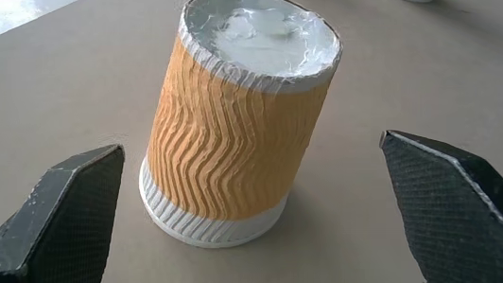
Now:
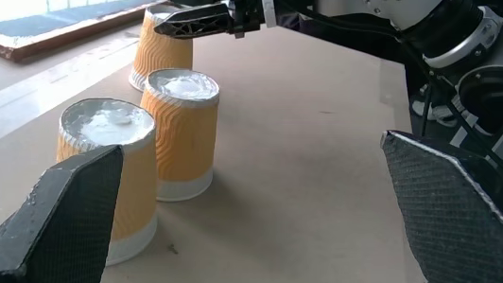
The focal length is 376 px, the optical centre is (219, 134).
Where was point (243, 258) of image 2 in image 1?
[377, 149]
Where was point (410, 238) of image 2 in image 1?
on the gripper
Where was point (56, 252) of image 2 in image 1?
on the gripper
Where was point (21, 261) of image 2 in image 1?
on the gripper
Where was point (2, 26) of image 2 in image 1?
out of view
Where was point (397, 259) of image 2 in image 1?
out of view
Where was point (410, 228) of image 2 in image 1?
on the gripper
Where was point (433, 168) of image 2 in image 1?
on the gripper
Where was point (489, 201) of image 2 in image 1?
on the gripper
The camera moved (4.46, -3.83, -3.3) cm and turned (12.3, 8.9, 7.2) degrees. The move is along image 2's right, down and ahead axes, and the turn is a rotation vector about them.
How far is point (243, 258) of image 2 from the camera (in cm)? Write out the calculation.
In image 1: (377, 149)
Lens distortion: small
Corrected for the turn = (377, 149) rotated by (-12.3, -8.9, -7.2) degrees = (321, 213)
Parallax in x = 321 − 243 = 78 px
Pixels from centre = 321 − 219 = 102 px
Depth = (focal length × move right − pixels from centre × move ahead) ÷ parallax = (376 × 4.46 − 102 × (-3.3)) ÷ 78 = (1676.96 − (-336.6)) ÷ 78 = 2013.56 ÷ 78 = 25.8 cm
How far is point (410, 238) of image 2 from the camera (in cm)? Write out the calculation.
In image 1: it moves with the camera, so can't triangulate
Estimated depth ≈ 9.1 cm
